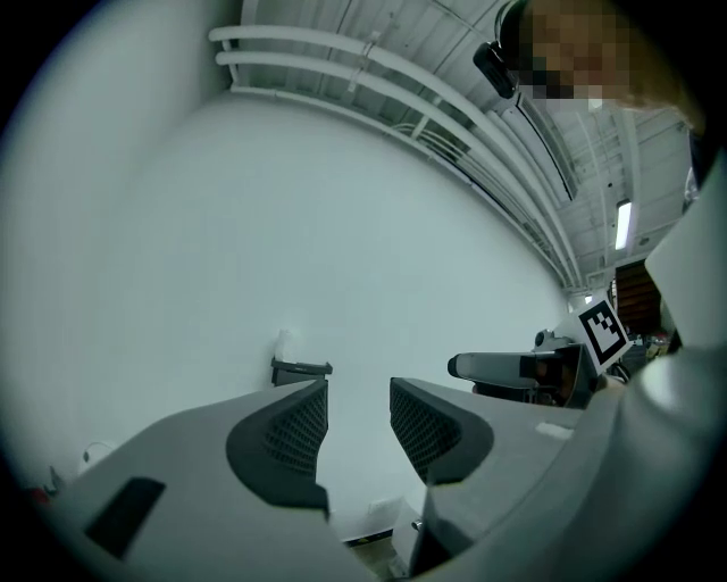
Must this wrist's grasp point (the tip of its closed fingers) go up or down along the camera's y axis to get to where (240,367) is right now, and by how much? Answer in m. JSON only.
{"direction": "down", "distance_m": 0.204}

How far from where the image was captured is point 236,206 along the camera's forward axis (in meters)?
0.56

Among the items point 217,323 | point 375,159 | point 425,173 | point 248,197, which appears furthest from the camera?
point 425,173

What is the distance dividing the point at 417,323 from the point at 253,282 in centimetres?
69.7

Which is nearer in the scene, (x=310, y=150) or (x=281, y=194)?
(x=281, y=194)

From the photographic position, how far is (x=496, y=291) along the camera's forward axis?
112.2 centimetres

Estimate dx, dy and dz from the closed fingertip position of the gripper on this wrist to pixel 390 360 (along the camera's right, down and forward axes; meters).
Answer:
(0.101, 0.240, 0.564)

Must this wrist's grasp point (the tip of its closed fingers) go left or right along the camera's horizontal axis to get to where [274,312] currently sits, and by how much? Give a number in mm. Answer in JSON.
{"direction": "left", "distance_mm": 317}

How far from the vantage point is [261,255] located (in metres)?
0.57

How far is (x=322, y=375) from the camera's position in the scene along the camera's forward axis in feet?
1.56

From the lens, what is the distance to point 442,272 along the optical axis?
2.965ft

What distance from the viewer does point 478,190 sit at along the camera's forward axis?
1227 mm

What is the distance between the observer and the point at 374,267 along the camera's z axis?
29.11 inches

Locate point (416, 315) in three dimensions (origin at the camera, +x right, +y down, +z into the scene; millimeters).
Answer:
(244, 118, 772)

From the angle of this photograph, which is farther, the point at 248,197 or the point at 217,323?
the point at 248,197

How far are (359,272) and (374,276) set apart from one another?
69 millimetres

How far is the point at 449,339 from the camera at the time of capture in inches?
32.49

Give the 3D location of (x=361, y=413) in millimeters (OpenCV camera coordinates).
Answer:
(-8, 480, 583)

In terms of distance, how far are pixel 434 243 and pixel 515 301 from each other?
1.06 metres

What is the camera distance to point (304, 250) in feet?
2.09

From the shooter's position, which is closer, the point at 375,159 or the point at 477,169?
the point at 375,159

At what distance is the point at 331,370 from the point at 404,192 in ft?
3.31

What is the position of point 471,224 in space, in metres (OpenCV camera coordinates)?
(0.854, -0.519, 1.175)

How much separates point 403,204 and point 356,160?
37.8 centimetres

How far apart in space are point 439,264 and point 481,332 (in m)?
0.53

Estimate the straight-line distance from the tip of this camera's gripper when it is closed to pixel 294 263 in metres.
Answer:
0.59

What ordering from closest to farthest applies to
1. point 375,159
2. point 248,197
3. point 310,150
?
point 248,197, point 310,150, point 375,159
